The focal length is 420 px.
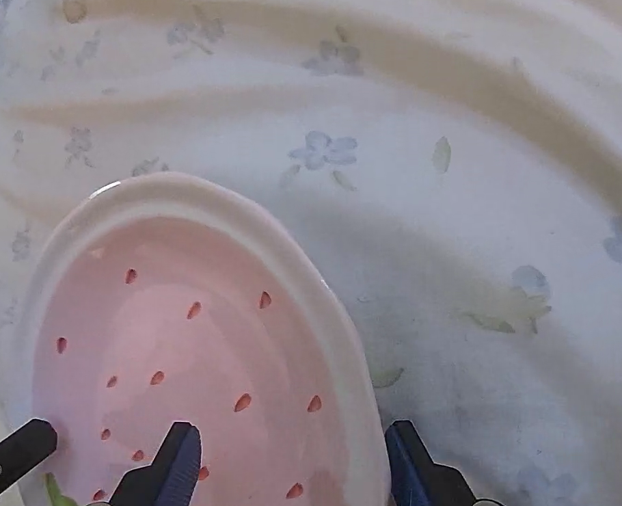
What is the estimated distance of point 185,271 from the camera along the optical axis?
15.0 cm

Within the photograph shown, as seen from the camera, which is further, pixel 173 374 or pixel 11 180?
pixel 11 180

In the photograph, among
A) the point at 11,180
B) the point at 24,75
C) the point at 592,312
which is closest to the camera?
the point at 592,312

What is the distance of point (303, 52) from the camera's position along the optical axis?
14.7cm

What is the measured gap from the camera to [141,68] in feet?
0.60

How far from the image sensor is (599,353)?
9.1cm

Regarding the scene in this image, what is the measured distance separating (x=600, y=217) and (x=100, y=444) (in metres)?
0.21

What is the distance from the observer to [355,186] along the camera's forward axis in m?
0.13

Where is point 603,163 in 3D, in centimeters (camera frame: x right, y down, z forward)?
(8.2, -2.9, 9.7)

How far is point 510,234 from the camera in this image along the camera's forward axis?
10.9 cm

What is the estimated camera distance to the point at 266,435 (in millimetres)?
126

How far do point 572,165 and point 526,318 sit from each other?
0.151ft

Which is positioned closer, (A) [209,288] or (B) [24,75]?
(A) [209,288]

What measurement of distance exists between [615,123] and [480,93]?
0.04 m

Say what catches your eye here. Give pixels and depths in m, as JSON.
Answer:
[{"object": "flower-and-bear printed bedsheet", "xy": [446, 95], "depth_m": 0.122}, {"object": "pink strawberry-patterned plate", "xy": [198, 410], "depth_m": 0.141}]

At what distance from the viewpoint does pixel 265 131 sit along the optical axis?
15.0 cm

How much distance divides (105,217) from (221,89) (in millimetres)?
69

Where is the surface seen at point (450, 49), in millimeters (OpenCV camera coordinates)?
(45, -67, 120)
